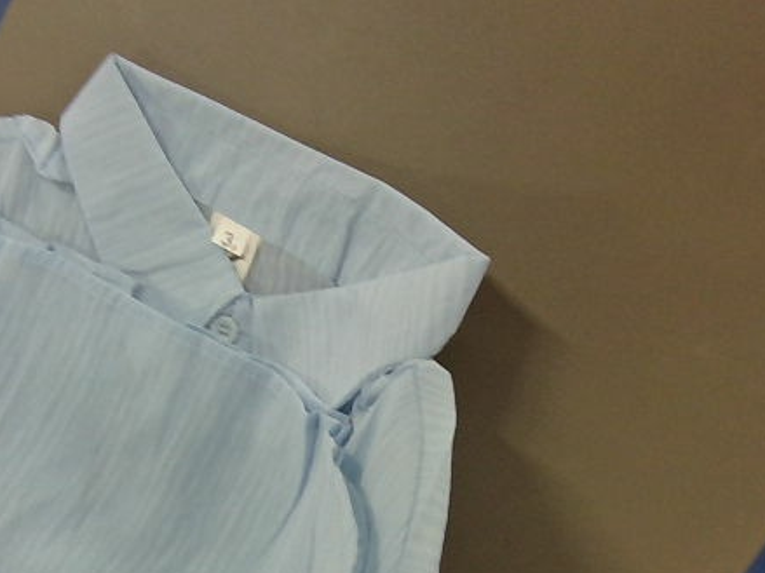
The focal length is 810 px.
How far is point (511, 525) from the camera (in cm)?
30.1
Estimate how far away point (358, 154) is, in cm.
33.2
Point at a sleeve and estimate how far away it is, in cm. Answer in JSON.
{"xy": [396, 457], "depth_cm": 24.7}
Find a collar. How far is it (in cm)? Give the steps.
Pixel: (155, 152)
Edges: (201, 324), (302, 145)
Size in the image = sqrt((302 - 201)**2 + (324 - 145)**2) = 206 px
Physical size ~ 8.2 cm
Distance = focal length * physical size / size in the image = 810 * 8.2 / 206 = 32.2 cm
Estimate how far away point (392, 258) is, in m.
0.300
